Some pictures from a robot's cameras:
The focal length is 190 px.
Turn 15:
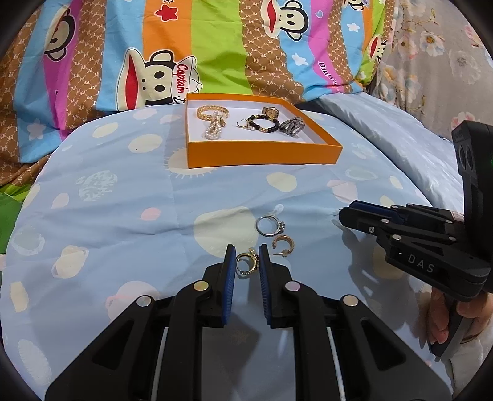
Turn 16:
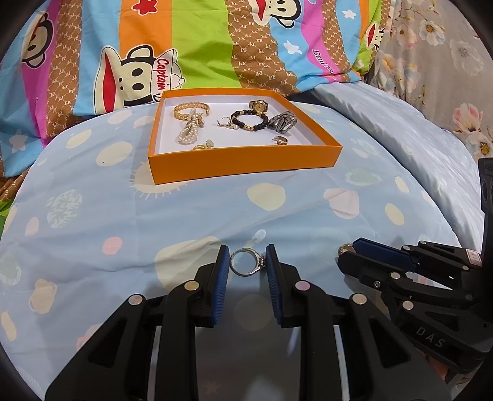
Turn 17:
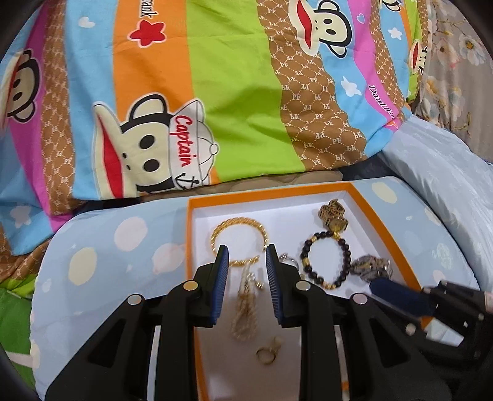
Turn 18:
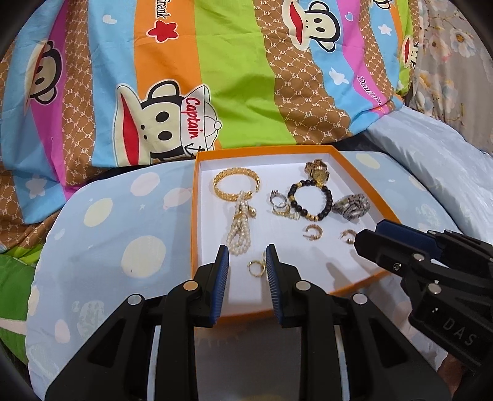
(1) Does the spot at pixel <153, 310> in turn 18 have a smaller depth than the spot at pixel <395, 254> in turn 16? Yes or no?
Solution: yes
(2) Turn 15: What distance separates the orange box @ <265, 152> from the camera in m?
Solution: ~0.209 meters
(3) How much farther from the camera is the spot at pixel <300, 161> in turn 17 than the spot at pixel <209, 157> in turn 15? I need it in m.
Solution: 0.130 meters
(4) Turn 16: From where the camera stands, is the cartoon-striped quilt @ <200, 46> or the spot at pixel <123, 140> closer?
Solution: the spot at pixel <123, 140>
